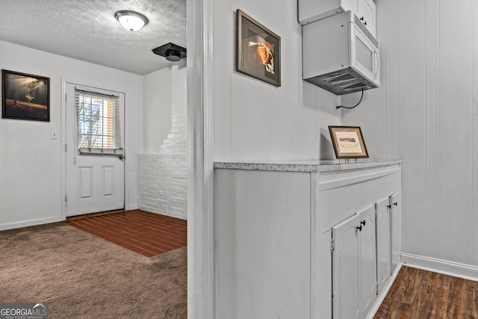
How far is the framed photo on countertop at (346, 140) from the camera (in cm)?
190.9
